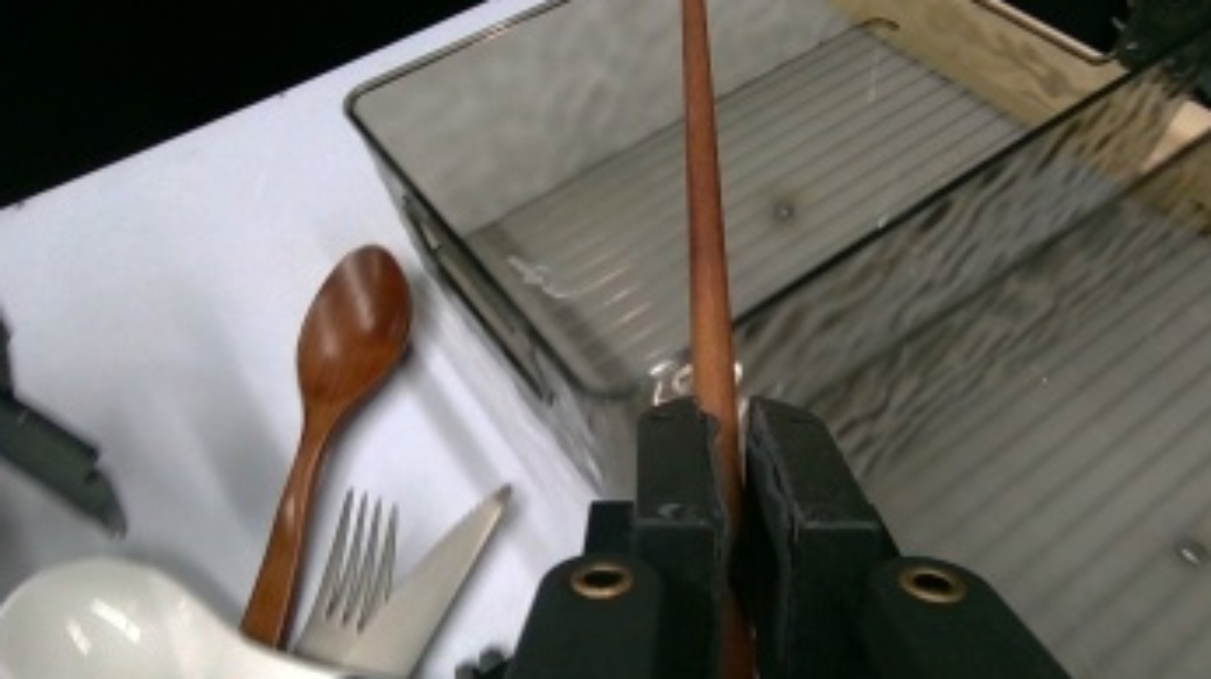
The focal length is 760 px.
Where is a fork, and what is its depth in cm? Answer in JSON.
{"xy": [355, 586], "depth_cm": 23.0}
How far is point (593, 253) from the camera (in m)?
0.30
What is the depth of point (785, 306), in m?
0.19
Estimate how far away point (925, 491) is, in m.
0.24
